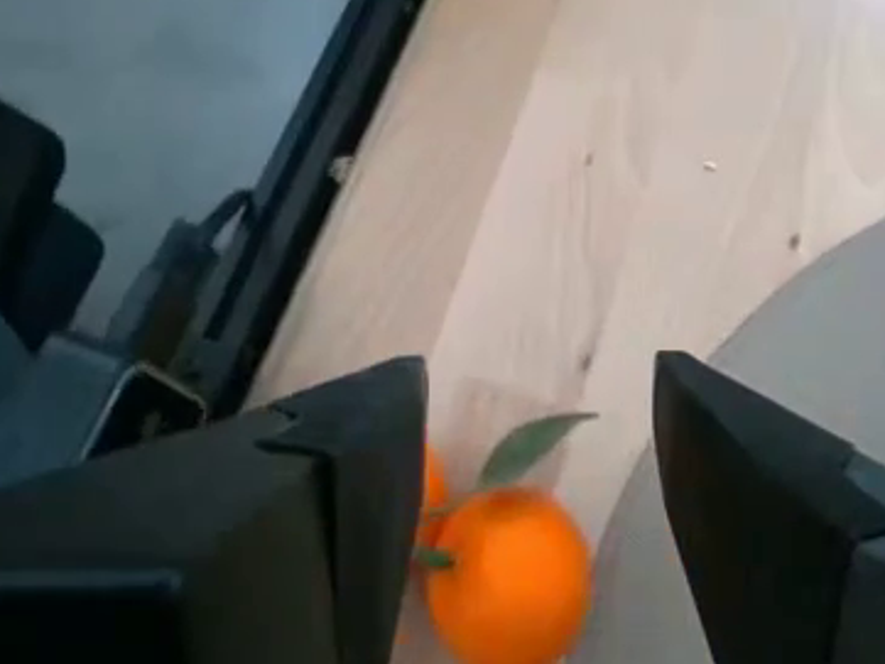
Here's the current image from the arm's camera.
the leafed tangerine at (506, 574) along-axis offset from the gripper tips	2 inches
